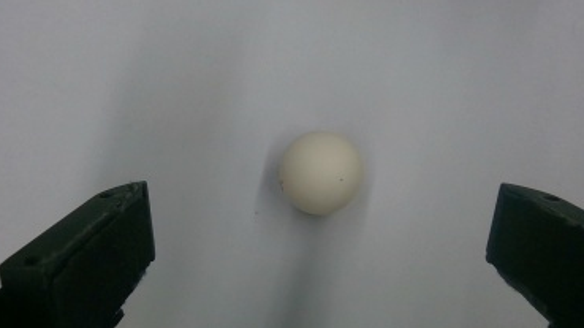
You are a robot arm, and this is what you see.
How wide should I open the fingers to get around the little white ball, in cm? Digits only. 4
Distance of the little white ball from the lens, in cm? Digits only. 15
